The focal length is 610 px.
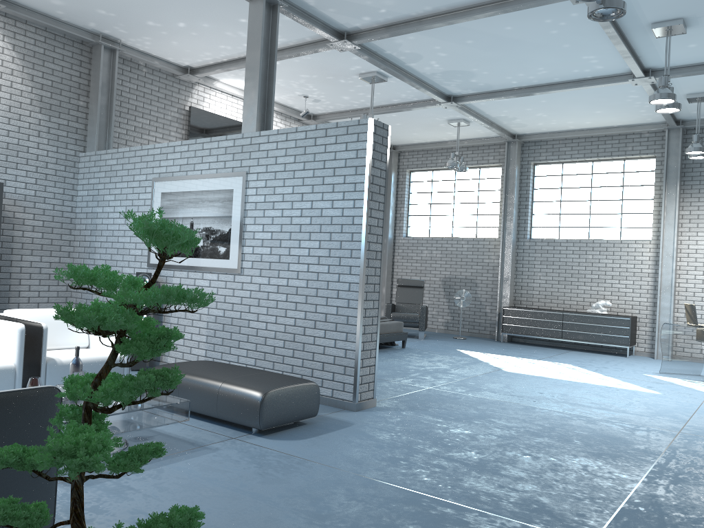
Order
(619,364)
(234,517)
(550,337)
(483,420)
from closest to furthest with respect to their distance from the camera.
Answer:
(234,517)
(483,420)
(619,364)
(550,337)

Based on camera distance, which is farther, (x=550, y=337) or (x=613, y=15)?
(x=550, y=337)

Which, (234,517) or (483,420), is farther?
(483,420)

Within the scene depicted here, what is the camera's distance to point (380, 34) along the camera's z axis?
6937 millimetres

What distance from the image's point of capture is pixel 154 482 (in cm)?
325

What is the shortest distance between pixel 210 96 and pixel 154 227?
8250mm

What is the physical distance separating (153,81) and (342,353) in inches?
217

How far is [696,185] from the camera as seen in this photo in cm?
1018

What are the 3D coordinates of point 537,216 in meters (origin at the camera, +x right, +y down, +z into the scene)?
(3.62, -0.92, 11.93)

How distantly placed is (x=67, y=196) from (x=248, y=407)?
4870 millimetres

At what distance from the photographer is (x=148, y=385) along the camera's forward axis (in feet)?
5.66

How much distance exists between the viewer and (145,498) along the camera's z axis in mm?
3025

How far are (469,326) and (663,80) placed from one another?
6.94 m

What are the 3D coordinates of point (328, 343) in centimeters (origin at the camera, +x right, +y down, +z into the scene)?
(-20, 70, 536)

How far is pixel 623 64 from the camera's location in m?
7.73

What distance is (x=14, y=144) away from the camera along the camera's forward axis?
715cm

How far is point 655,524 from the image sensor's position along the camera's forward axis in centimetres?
307

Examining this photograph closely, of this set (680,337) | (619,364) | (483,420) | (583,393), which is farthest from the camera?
(619,364)

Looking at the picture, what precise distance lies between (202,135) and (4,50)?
2858 mm

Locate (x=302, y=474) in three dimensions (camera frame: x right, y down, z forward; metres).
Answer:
(-0.29, 1.21, 3.51)

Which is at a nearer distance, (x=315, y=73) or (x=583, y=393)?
(x=583, y=393)

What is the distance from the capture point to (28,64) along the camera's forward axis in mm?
7253

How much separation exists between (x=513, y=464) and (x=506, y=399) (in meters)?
2.20
